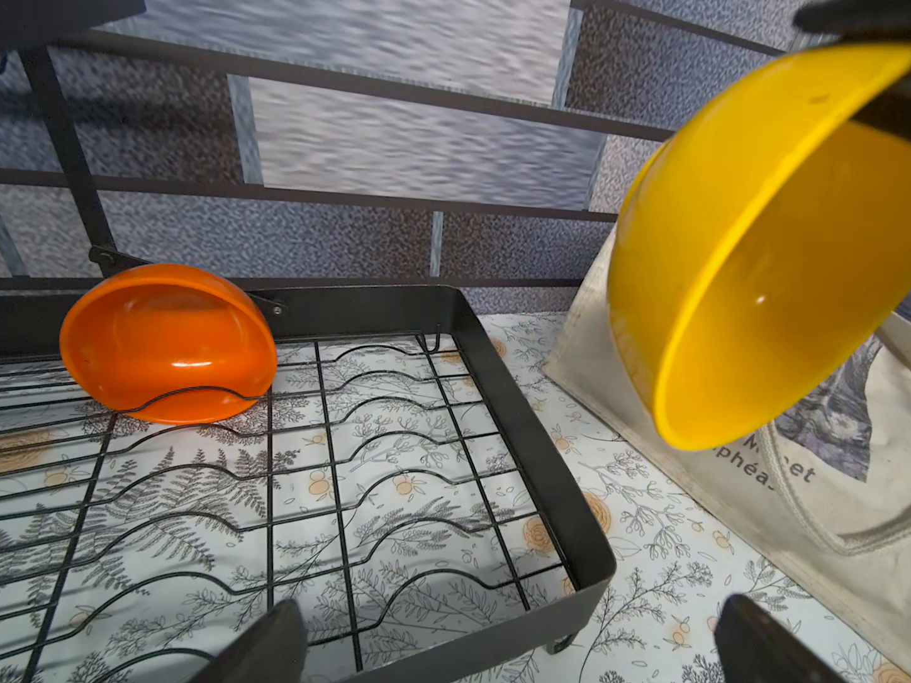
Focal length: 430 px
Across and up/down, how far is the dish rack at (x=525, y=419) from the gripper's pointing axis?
0.5 inches right, then 2.8 inches down
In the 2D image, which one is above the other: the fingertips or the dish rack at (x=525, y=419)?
the dish rack at (x=525, y=419)
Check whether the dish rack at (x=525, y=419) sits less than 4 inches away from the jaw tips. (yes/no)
no
